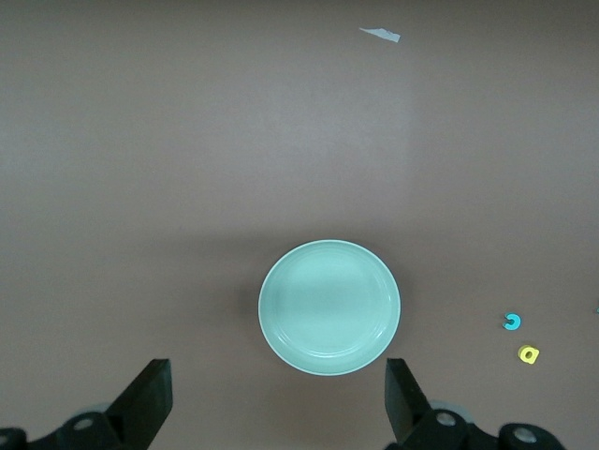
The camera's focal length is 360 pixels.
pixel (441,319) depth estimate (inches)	21
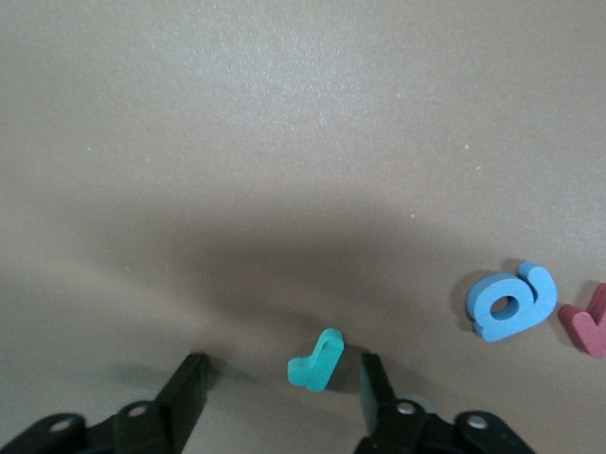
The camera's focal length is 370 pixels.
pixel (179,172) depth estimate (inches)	5
